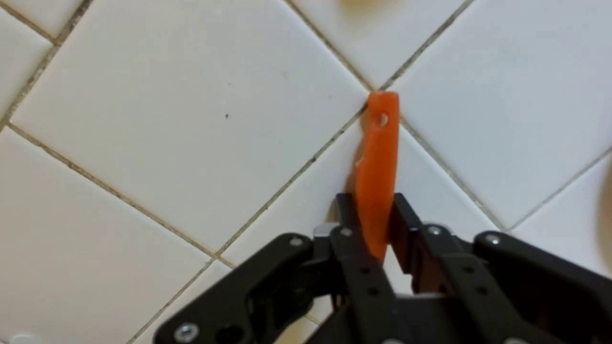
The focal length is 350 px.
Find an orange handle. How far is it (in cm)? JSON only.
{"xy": [377, 166], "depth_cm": 15.4}
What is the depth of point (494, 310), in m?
0.080
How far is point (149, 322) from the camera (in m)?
0.191
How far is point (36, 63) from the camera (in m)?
0.134
